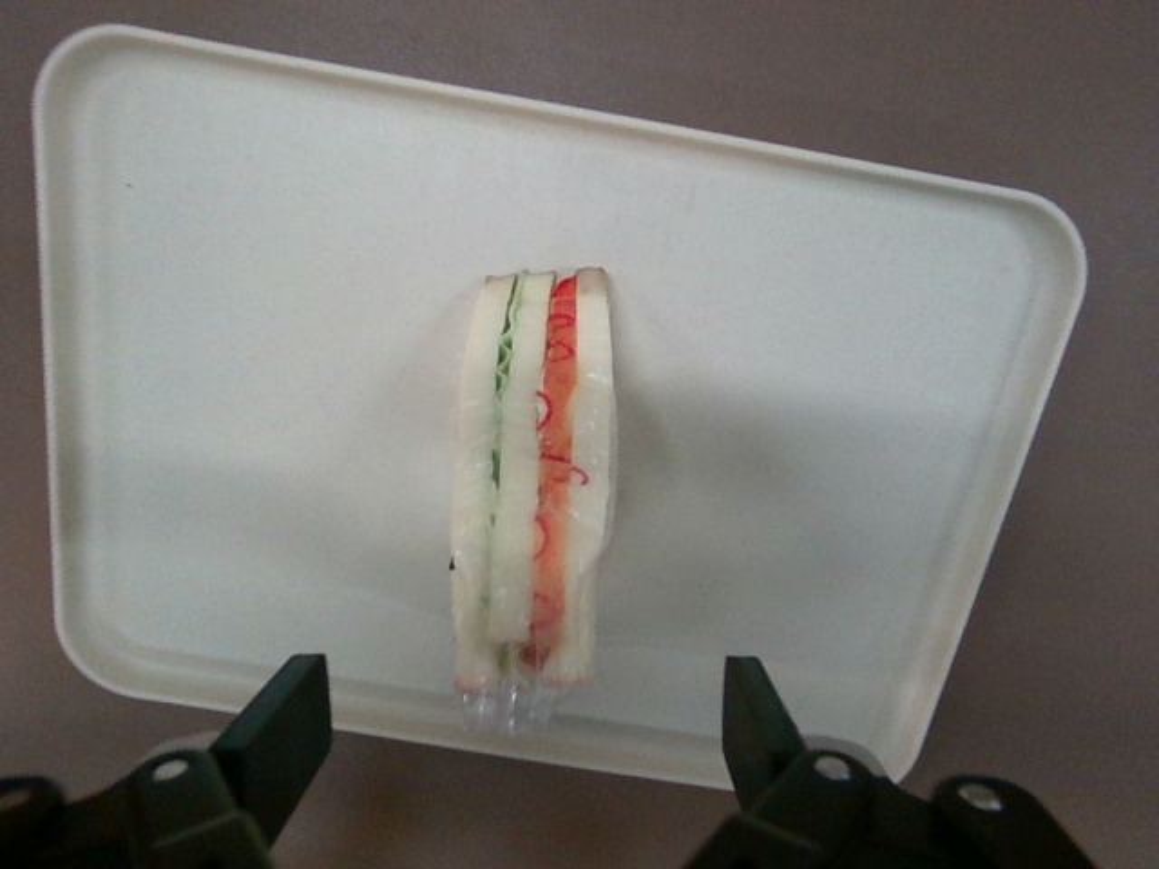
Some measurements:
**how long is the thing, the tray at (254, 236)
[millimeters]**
387 millimeters

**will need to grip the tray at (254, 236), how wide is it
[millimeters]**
273 millimeters

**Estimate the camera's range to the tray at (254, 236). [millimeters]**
264 millimeters

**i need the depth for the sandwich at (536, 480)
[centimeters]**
20.8 centimeters

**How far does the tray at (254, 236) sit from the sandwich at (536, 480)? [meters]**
0.153 meters

